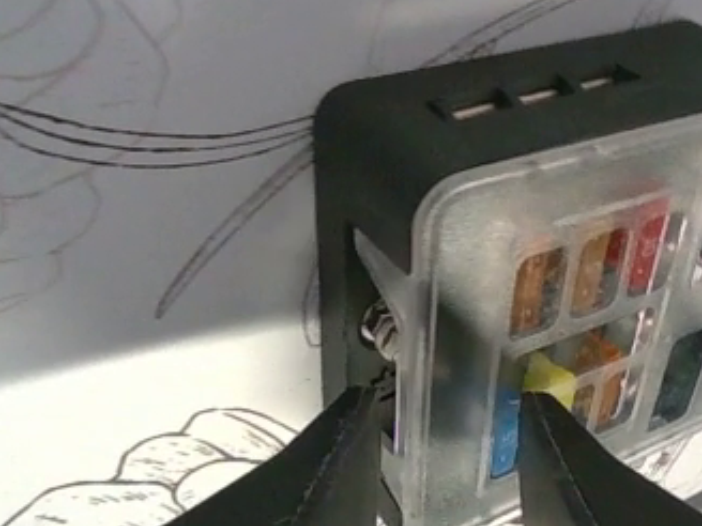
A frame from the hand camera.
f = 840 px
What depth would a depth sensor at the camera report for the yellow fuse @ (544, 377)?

0.150 meters

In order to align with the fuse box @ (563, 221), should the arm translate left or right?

right

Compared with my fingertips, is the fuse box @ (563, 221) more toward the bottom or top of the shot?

top

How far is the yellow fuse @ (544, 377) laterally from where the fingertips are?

right 0.022 meters

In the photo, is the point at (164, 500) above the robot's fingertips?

no

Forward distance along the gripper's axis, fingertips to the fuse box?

0.011 meters

